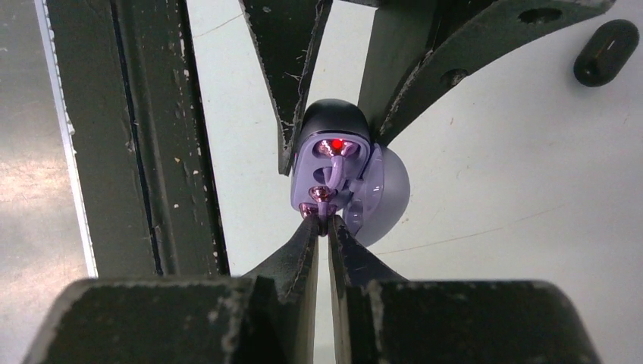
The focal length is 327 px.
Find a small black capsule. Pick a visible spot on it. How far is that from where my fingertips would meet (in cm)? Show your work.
Where the fingertips would meet: at (323, 221), depth ≈ 14.9 cm
Small black capsule: at (604, 51), depth ≈ 30.6 cm
Ahead = object depth − fingertip depth = 30.6 − 14.9 = 15.7 cm
Right of the fingertips ≈ 26.6 cm
Down from the fingertips ≈ -14.2 cm
Total distance = √(ahead² + right² + down²) = √(15.7² + 26.6² + (-14.2)²) = 34.0 cm
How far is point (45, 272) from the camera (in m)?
0.32
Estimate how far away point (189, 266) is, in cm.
32.5
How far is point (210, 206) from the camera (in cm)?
32.4
